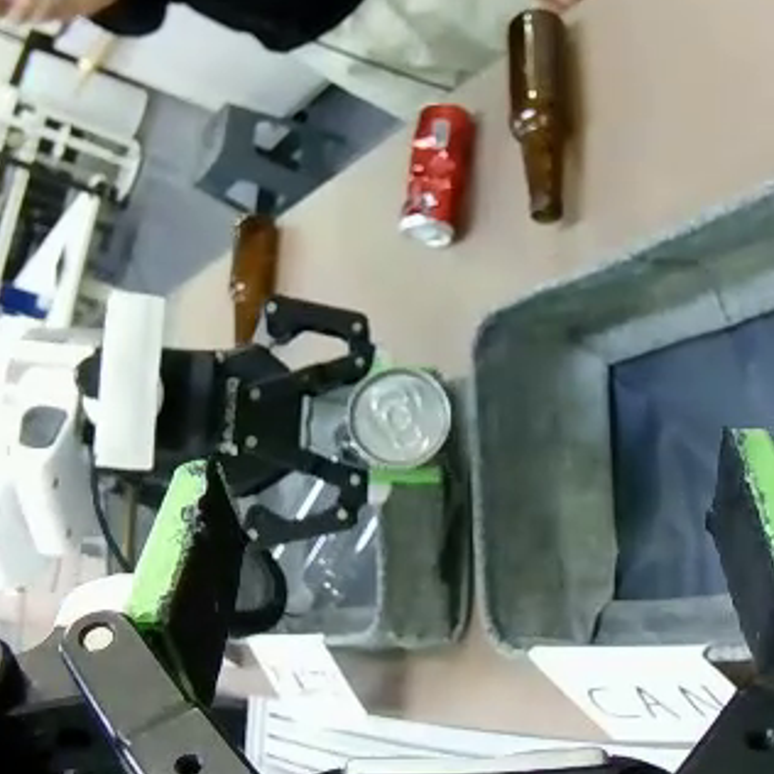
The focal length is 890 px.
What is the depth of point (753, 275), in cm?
50.4
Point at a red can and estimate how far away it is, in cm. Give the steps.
Pixel: (442, 135)
Edge pixels: (428, 246), (448, 105)
Size in the image = √((448 − 428)² + (246 − 105)²) = 142 px
Actual size ≈ 13.2 cm
Distance from the camera = focal length × actual size ÷ size in the image = 890 × 13.2 ÷ 142 = 82.7 cm
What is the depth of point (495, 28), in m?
1.006
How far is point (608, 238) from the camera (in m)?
0.656
